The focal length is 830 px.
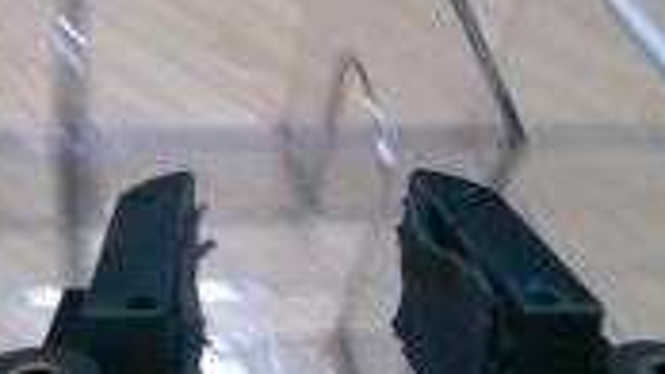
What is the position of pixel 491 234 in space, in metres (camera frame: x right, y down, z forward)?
(0.016, 0.005, 0.090)

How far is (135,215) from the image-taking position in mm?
91

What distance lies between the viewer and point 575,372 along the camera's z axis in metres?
0.08

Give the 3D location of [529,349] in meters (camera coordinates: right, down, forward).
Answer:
(0.017, 0.014, 0.077)

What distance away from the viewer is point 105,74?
34.4 centimetres

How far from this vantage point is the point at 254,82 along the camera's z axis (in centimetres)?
36.0

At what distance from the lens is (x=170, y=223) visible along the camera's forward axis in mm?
89

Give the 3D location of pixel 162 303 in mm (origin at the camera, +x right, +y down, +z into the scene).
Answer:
(-16, 11, 74)

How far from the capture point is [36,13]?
0.37m

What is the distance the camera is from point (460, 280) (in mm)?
88

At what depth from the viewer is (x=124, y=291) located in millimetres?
76

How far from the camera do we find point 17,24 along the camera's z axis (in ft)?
1.18
